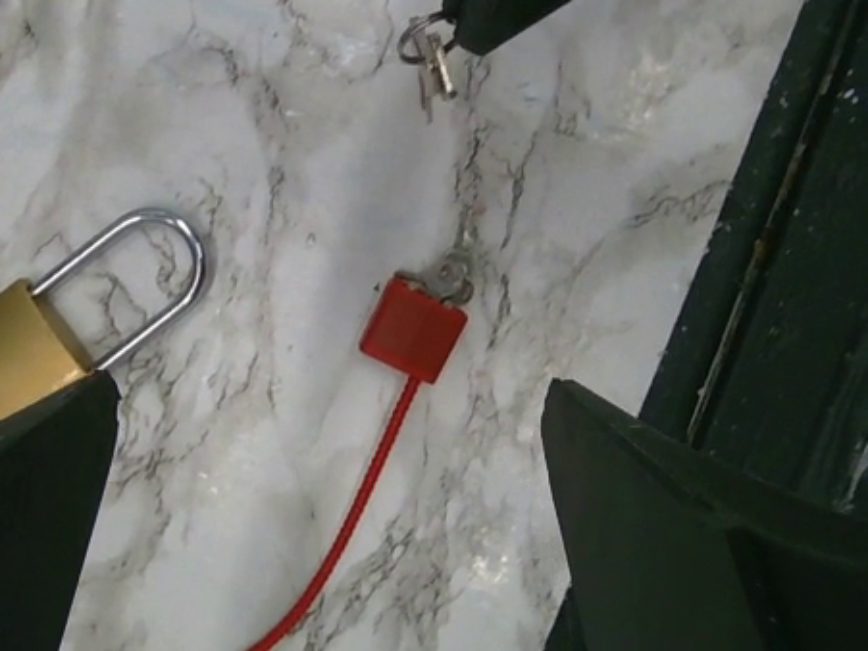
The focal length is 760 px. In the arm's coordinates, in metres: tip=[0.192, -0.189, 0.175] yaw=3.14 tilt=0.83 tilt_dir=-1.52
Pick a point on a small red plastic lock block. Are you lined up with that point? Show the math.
Small red plastic lock block: pixel (414, 330)
Going straight down, the gripper lands at: (365, 339)
Offset right in the image ~ 0.018 m
Offset up in the image ~ 0.004 m
Image right, in the arm's axes = (cos(yaw), sin(yaw)) = (cos(3.14), sin(3.14)) = (-1.000, 0.002)
Image up, in the arm's axes = (-sin(yaw), cos(yaw)) = (-0.002, -1.000)
Move = offset right * image right + offset up * image up = 0.018 * (-1.000, 0.002) + 0.004 * (-0.002, -1.000) = (-0.018, -0.004) m
Target = tip + move = (0.192, -0.189) + (-0.018, -0.004) = (0.174, -0.193) m
Distance to move = sqrt((-0.018)**2 + (-0.004)**2) = 0.018 m
Lined up (within 0.02 m)? 0.018 < 0.02, so yes
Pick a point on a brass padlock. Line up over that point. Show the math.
Brass padlock: pixel (16, 353)
Going straight down, the gripper lands at: (365, 339)
Offset right in the image ~ -0.140 m
Offset up in the image ~ -0.006 m
Image right, in the arm's axes = (cos(yaw), sin(yaw)) = (cos(3.14), sin(3.14)) = (-1.000, 0.002)
Image up, in the arm's axes = (-sin(yaw), cos(yaw)) = (-0.002, -1.000)
Move = offset right * image right + offset up * image up = -0.140 * (-1.000, 0.002) + (-0.006) * (-0.002, -1.000) = (0.140, 0.006) m
Target = tip + move = (0.192, -0.189) + (0.140, 0.006) = (0.332, -0.183) m
Distance to move = sqrt(0.140**2 + 0.006**2) = 0.140 m
Lined up before moving (within 0.02 m)? 0.140 >= 0.02, so no
